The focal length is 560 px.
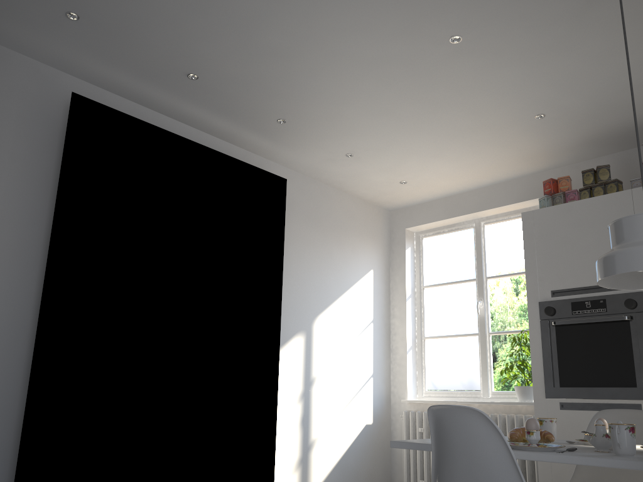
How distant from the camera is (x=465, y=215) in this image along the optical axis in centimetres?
474

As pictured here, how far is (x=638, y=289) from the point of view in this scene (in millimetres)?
2153

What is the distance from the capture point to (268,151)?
4.08 meters

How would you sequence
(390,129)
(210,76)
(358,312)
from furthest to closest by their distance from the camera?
(358,312), (390,129), (210,76)

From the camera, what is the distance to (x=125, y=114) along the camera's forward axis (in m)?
3.17

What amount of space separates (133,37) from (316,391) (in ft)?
8.88

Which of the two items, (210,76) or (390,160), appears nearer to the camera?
(210,76)

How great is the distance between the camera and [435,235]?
510cm

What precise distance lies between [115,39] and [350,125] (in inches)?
59.2

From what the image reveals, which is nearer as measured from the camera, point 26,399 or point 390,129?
point 26,399

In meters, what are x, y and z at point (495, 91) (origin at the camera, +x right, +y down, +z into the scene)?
(1.01, -1.00, 3.23)

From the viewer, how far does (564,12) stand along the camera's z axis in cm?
257

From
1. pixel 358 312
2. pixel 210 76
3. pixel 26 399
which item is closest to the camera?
pixel 26 399

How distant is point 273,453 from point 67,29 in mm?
2701

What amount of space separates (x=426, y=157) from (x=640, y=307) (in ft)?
5.72

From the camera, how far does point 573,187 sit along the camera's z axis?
13.5ft

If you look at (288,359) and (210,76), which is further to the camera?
(288,359)

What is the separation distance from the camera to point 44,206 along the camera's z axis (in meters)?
2.96

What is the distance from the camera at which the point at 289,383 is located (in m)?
4.04

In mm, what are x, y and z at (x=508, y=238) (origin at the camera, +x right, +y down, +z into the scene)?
(4084, -536, 12124)

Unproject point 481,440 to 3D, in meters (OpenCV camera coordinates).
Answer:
(0.47, 0.53, 1.65)

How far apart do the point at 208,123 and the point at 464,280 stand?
2.52 meters

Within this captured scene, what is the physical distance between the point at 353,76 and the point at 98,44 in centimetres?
135
